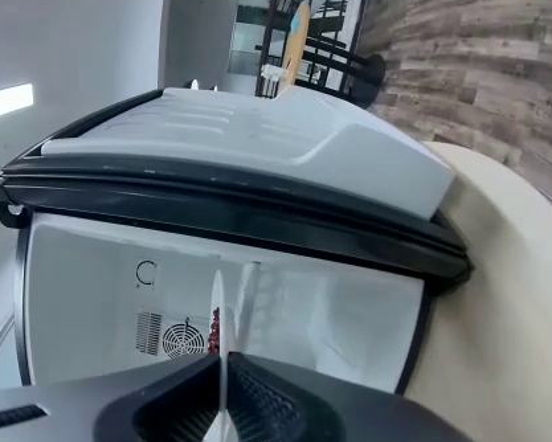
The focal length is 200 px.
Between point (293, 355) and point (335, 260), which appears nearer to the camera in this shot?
point (335, 260)

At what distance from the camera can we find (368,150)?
0.14 metres

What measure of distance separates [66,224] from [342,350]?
0.39 m

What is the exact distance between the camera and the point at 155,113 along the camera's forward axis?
0.26 meters

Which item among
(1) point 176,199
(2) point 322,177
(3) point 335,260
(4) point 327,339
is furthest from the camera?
(4) point 327,339

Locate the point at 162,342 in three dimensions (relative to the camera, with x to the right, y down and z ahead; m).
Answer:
(-0.209, 0.227, 0.292)

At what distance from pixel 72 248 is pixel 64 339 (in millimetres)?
125

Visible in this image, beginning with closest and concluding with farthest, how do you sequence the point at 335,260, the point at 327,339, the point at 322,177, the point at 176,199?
the point at 176,199 → the point at 322,177 → the point at 335,260 → the point at 327,339

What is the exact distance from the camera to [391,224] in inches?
5.87

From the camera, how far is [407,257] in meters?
0.16

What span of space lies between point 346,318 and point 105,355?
42.4 centimetres

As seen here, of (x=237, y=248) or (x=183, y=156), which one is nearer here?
(x=183, y=156)

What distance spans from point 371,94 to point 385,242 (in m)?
2.05

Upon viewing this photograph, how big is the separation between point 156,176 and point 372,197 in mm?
153

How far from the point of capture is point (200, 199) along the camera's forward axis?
0.12 metres

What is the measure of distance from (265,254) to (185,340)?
276 millimetres

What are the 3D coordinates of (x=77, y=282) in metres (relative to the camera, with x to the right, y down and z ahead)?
(-0.255, 0.071, 0.172)

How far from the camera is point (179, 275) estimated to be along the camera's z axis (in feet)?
1.07

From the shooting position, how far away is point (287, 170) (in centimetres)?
14.3

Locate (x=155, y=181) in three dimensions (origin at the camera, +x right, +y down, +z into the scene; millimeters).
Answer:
(-75, -28, 114)

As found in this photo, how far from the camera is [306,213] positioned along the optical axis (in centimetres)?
13.7

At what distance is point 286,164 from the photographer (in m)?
0.14

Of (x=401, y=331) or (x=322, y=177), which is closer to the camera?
(x=322, y=177)
